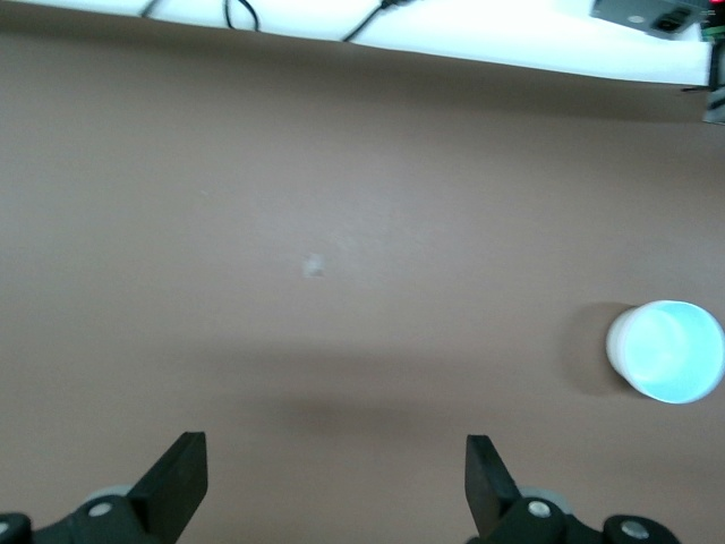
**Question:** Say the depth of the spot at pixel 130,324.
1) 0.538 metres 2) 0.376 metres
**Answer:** 1

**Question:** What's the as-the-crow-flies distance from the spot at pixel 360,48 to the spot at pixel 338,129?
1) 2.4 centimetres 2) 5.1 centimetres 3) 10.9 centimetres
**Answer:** 3

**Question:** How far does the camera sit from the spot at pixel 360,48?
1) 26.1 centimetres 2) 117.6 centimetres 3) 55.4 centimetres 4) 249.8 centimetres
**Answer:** 3

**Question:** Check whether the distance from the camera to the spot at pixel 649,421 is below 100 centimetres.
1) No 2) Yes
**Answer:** 2

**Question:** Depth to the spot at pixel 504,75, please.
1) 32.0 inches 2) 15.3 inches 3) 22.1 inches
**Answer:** 3

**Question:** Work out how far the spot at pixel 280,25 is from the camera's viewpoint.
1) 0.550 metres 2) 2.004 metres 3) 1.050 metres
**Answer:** 1

